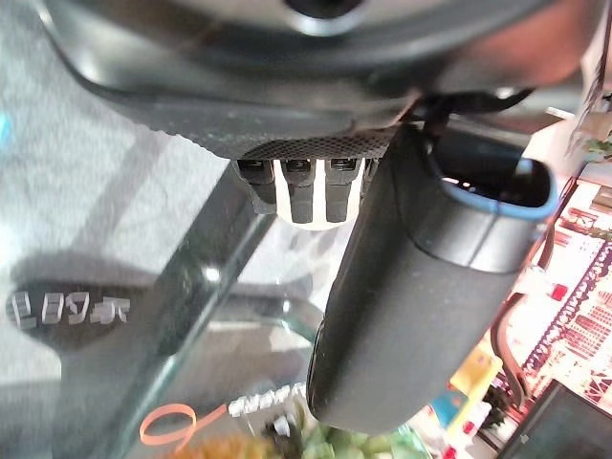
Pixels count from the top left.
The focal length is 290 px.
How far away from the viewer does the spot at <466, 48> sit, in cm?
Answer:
roughly 4.0 cm
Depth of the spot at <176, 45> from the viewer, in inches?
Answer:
roughly 1.7 in
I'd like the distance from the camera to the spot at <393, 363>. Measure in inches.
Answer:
roughly 2.6 in
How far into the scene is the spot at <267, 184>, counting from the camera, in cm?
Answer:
roughly 13.9 cm
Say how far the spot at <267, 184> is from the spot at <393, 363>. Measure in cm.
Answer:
roughly 10.1 cm
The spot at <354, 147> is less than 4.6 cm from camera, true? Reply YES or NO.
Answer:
NO
